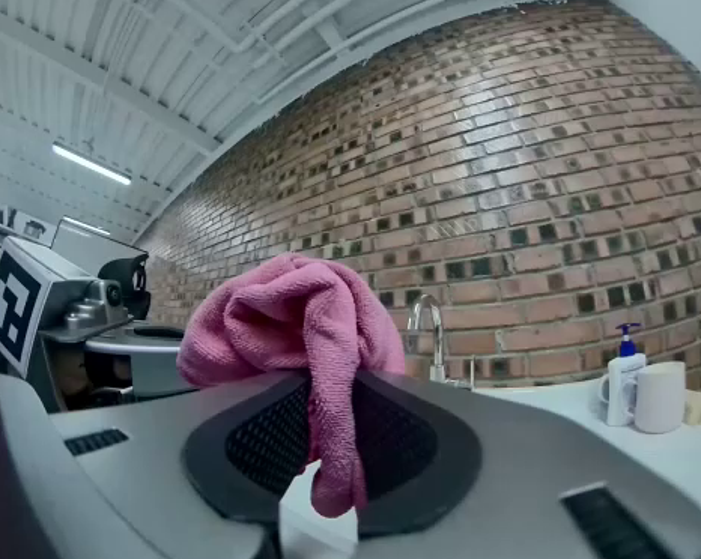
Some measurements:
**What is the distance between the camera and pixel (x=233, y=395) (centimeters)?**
It's 7.4 cm away.

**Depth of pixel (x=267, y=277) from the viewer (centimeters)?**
Roughly 11.1 cm.

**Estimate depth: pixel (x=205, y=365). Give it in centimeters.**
10.4 cm from the camera.

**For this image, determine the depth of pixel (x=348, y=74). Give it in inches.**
Depth: 40.4 in.

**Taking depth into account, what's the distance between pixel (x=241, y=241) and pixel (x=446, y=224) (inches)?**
Approximately 40.1 in.

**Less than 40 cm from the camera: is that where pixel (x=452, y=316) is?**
No.

